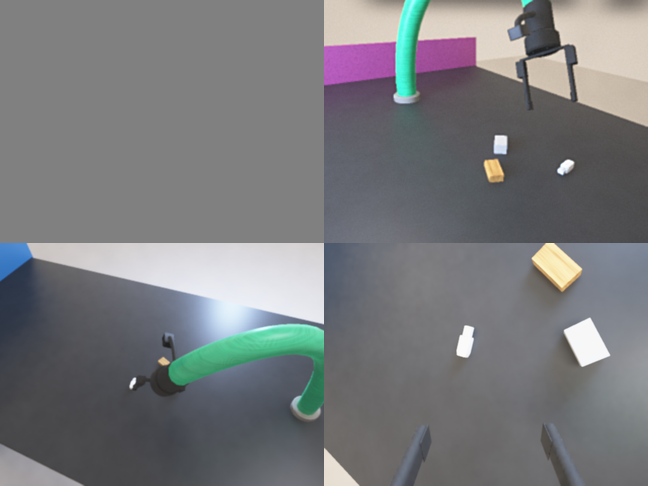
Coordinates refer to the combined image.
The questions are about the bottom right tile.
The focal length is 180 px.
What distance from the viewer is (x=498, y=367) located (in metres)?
0.26

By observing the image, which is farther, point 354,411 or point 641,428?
point 354,411

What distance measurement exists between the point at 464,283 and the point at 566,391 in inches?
8.40

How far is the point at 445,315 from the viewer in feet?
0.97

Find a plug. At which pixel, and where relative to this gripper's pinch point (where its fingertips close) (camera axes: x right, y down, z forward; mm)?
[465,342], offset (-30, -92, 102)

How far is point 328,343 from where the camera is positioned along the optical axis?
415mm

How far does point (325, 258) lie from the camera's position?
0.41m

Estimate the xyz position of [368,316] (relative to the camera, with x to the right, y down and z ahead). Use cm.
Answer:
(-23.3, -9.4, 36.4)

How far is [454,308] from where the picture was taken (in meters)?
0.29

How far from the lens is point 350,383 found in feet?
1.28

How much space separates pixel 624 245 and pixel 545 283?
88 mm

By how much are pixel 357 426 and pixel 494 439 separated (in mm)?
304

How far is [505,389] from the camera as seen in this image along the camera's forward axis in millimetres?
260

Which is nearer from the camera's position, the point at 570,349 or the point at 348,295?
the point at 570,349

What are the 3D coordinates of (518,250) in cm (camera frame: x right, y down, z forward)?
(4.5, -15.4, 24.8)

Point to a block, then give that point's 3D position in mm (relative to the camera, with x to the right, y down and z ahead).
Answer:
[586, 342], at (109, -24, 201)

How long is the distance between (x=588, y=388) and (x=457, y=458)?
0.719ft

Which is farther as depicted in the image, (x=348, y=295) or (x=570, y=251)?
(x=348, y=295)

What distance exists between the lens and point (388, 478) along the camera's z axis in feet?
1.16
